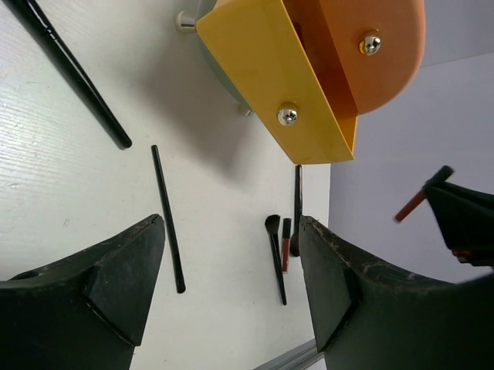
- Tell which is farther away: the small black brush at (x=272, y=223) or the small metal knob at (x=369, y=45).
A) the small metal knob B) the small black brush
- B)
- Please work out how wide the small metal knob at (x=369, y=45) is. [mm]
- 18 mm
